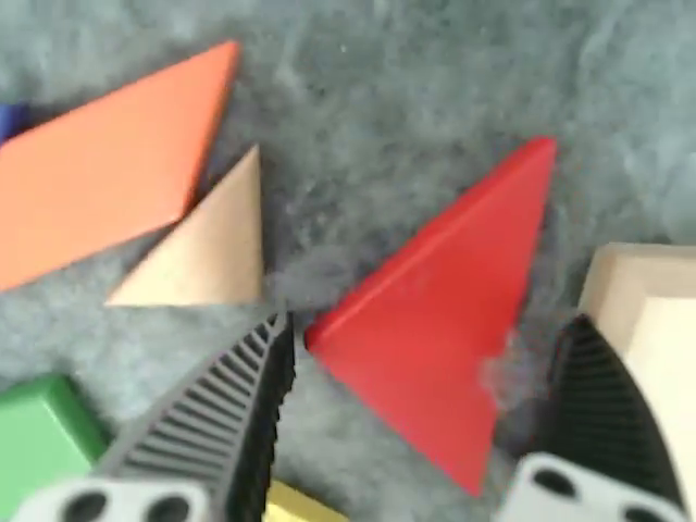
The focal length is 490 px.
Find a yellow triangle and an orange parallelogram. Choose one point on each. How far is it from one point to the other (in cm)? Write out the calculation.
Yellow triangle: pixel (209, 263), depth: about 10.5 cm
Orange parallelogram: pixel (104, 174), depth: about 9.6 cm
Difference in the image plane: about 2.5 cm
Depth difference = 10.5 - 9.6 = 0.9 cm
Straight-line distance = sqrt(difference in the image plane^2 + depth difference^2) = sqrt(2.5^2 + 0.9^2) = 2.7 cm
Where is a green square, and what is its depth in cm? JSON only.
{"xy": [51, 439], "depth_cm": 12.1}
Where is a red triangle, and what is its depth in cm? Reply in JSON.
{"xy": [407, 342], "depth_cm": 11.6}
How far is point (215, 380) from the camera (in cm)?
9.5
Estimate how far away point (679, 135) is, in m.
0.11
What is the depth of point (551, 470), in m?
0.07
